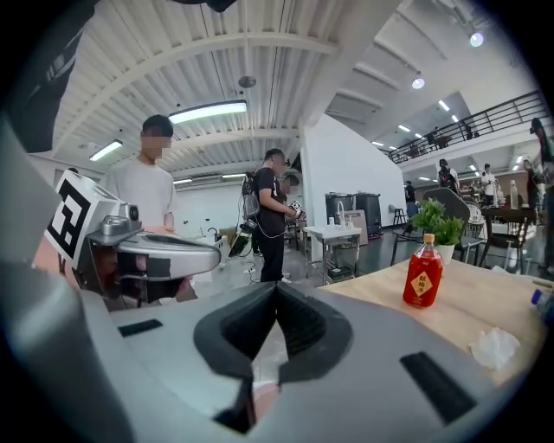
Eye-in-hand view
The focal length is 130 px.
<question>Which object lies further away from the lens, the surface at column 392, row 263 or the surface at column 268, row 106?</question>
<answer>surface at column 268, row 106</answer>
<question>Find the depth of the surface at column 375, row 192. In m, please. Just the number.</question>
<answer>3.07</answer>
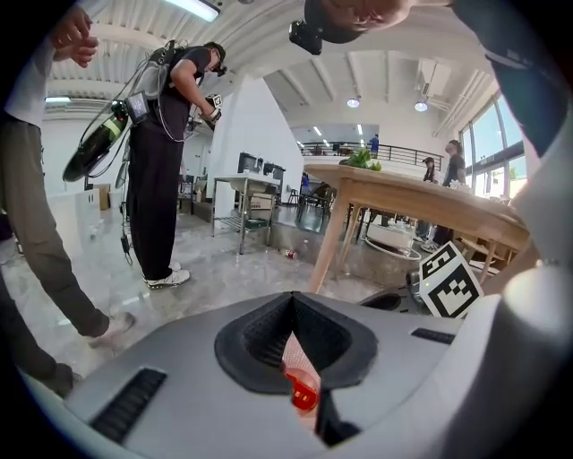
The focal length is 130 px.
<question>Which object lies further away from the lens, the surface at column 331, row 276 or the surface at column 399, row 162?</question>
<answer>surface at column 399, row 162</answer>
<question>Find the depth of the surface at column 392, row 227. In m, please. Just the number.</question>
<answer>1.18</answer>
